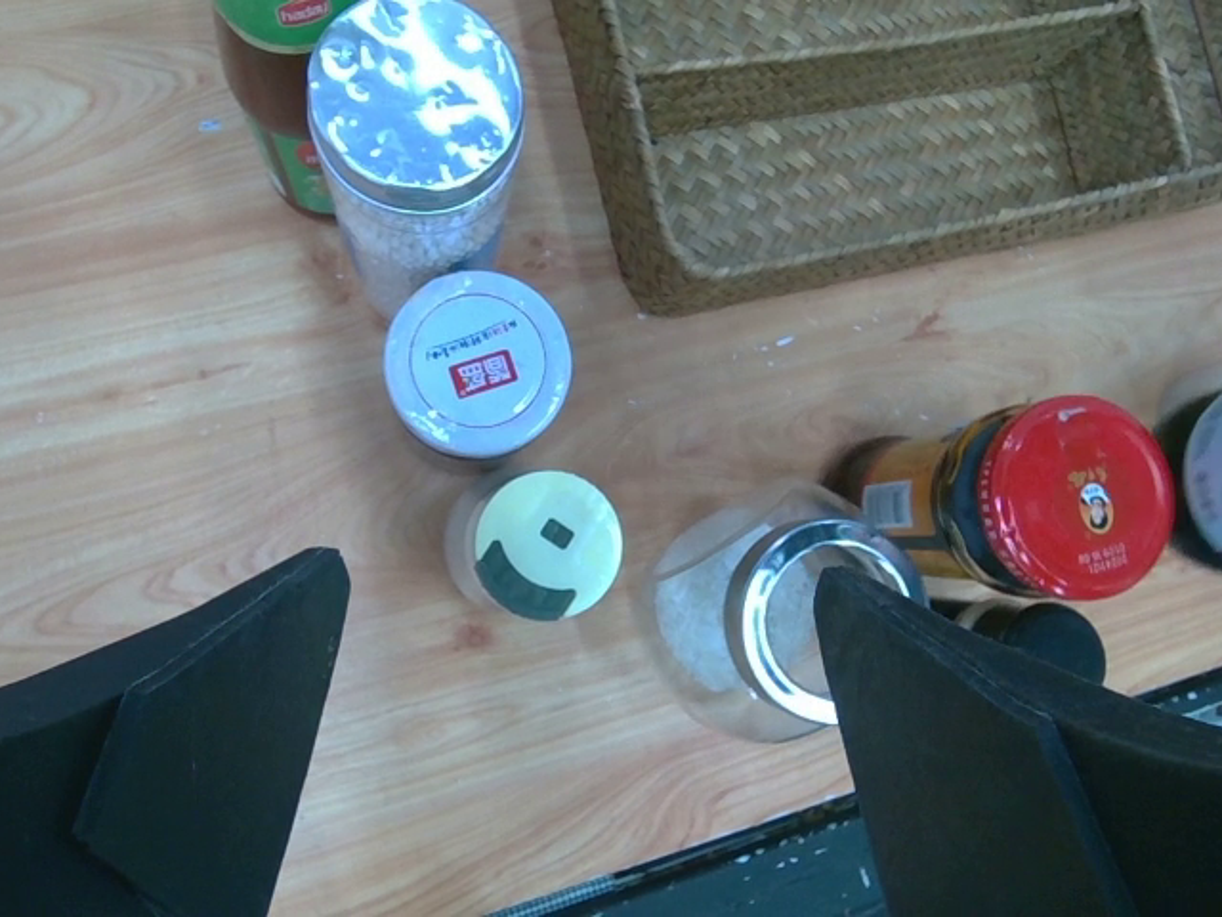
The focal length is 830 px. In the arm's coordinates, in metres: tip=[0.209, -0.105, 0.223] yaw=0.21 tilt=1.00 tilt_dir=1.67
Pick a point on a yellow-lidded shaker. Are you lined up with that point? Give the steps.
Yellow-lidded shaker: at (537, 545)
Going straight down, the gripper lands at: (518, 567)
Error right in the picture ≈ 0.006 m
Error up in the picture ≈ 0.007 m
Picture right, in the arm's axes = (cos(yaw), sin(yaw)) = (cos(0.21), sin(0.21)) = (0.978, 0.208)
Picture up, in the arm's axes = (-sin(yaw), cos(yaw)) = (-0.208, 0.978)
Move = error right × picture right + error up × picture up = 0.006 × (0.978, 0.208) + 0.007 × (-0.208, 0.978) = (0.004, 0.008) m
New position = tip + move = (0.209, -0.105) + (0.004, 0.008) = (0.213, -0.097) m
Distance to move = √(0.004² + 0.008²) = 0.009 m
Lined up (within 0.02 m)? 0.009 < 0.02, so yes
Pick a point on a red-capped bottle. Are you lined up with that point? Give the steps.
Red-capped bottle: at (1053, 499)
Going straight down, the gripper lands at: (518, 567)
Error right in the picture ≈ 0.163 m
Error up in the picture ≈ 0.023 m
Picture right, in the arm's axes = (cos(yaw), sin(yaw)) = (cos(0.21), sin(0.21)) = (0.978, 0.208)
Picture up, in the arm's axes = (-sin(yaw), cos(yaw)) = (-0.208, 0.978)
Move = error right × picture right + error up × picture up = 0.163 × (0.978, 0.208) + 0.023 × (-0.208, 0.978) = (0.155, 0.056) m
New position = tip + move = (0.209, -0.105) + (0.155, 0.056) = (0.364, -0.049) m
Distance to move = √(0.155² + 0.056²) = 0.165 m
Lined up (within 0.02 m)? 0.165 ≥ 0.02, so no
